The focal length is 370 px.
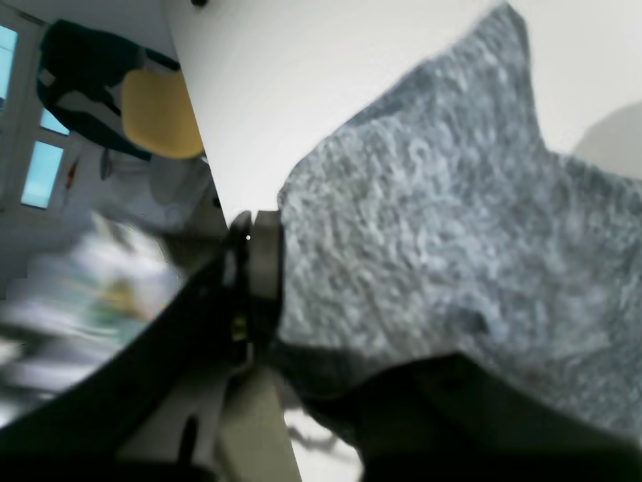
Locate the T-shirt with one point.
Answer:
[457, 254]

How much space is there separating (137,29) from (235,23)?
109.3 cm

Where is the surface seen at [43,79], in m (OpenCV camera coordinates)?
(-1.078, -0.629, 1.316)

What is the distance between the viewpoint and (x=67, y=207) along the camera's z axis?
6.279ft

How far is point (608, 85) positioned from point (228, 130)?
420 millimetres

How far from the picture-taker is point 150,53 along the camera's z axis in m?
1.40

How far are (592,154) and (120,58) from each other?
159.4 centimetres

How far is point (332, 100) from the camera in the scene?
1.138ft

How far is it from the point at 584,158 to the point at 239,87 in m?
0.43

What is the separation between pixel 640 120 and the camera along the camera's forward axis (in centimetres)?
18.0

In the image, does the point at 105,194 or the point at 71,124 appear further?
the point at 105,194

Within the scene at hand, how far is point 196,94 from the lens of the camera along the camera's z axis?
627 millimetres

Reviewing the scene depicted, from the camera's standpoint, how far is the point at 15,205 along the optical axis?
179.9 cm

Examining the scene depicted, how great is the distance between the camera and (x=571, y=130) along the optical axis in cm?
20.0

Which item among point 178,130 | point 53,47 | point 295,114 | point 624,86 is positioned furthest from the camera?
point 53,47

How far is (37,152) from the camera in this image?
1654 millimetres

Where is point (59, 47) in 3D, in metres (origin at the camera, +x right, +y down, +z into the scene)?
(-0.966, -0.712, 1.254)

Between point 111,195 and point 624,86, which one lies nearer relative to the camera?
point 624,86
